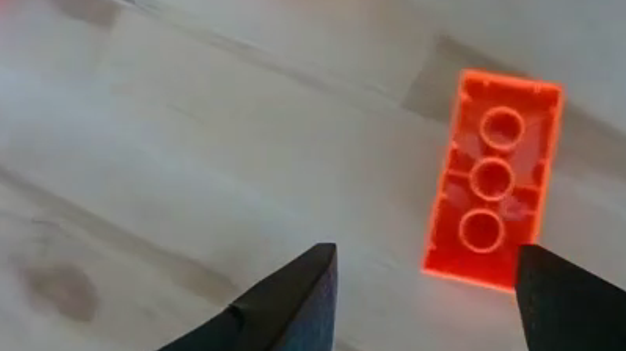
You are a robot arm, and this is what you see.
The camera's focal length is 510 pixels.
Can you estimate how wide the red brick actually is in cm? Round it. Number only. -> 3
How long would the red brick be if I held it up to a ruler in cm? Round it. Number only. -> 6
